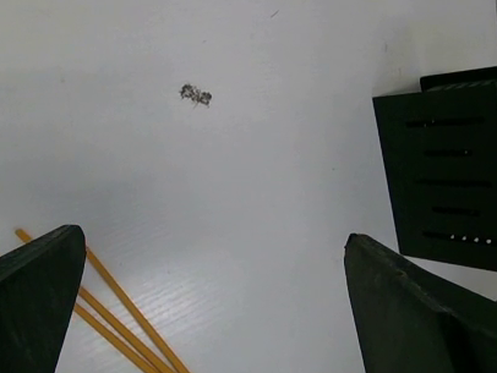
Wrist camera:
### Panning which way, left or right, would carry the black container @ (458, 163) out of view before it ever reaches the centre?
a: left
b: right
a: left

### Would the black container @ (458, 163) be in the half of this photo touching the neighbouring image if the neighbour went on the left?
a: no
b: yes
a: no

